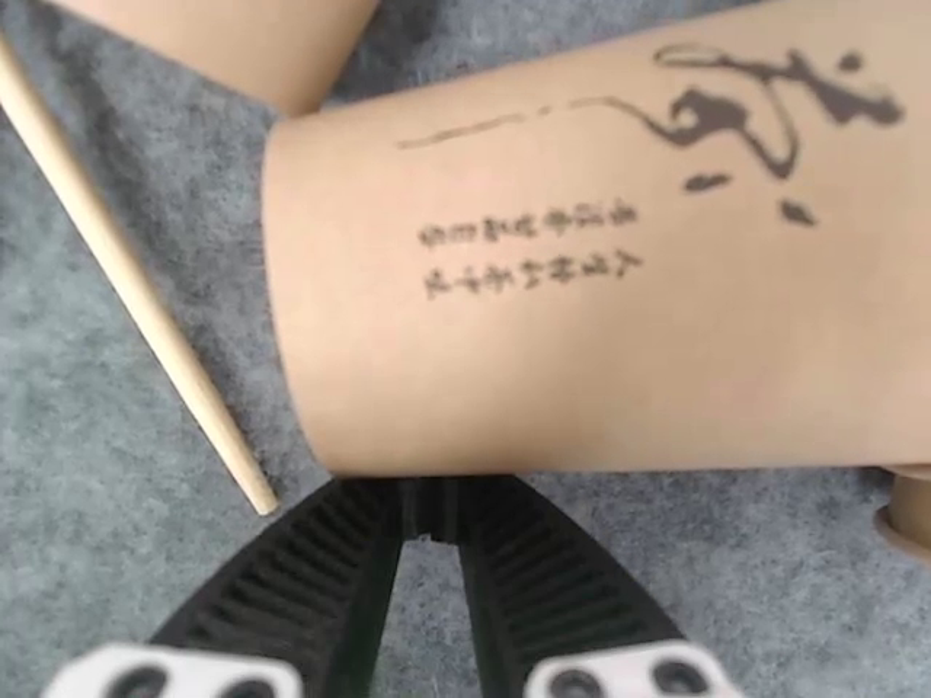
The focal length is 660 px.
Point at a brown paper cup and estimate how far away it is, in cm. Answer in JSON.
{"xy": [637, 253], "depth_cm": 7.3}
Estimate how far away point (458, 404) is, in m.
0.08
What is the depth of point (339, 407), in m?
0.09
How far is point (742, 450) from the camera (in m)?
0.08
